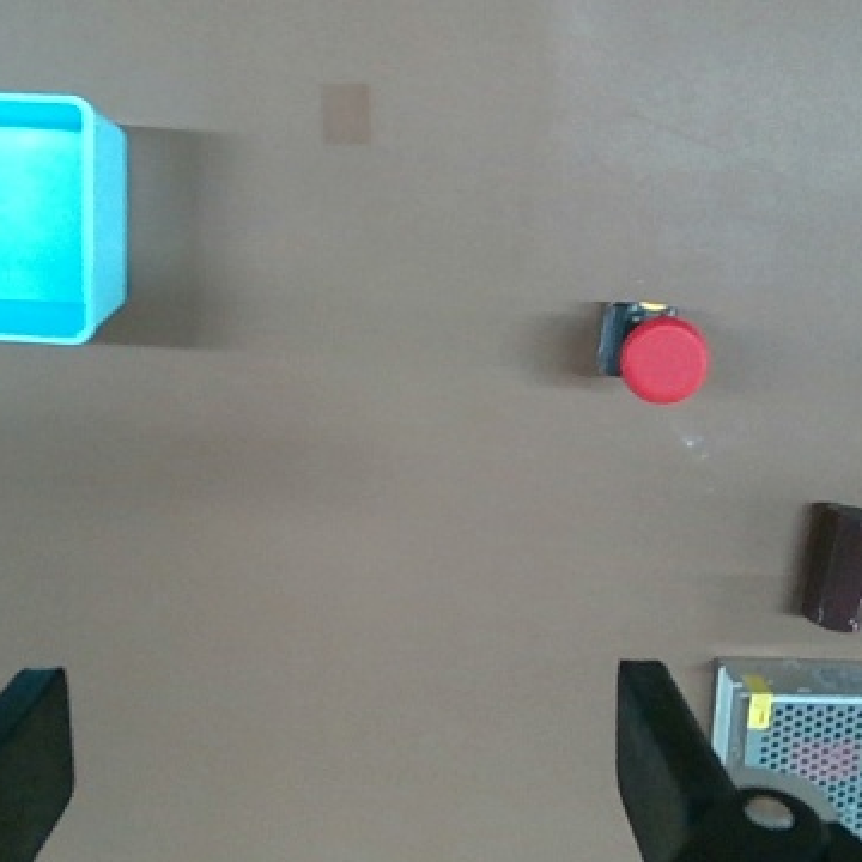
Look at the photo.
**Question:** What does the red button at (664, 360) measure across in millimetres? Format: JSON
**Answer:** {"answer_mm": 37}

